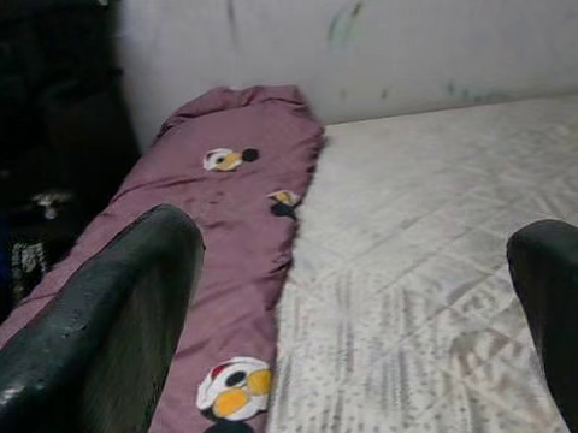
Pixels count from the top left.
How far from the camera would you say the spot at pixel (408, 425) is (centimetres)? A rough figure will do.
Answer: 51cm.
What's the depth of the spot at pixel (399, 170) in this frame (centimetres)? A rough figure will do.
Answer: The camera is 106cm from the spot at pixel (399, 170).
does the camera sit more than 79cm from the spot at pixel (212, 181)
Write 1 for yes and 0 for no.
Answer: 1
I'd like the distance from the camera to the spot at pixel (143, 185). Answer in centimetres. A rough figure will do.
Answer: Maybe 116cm.
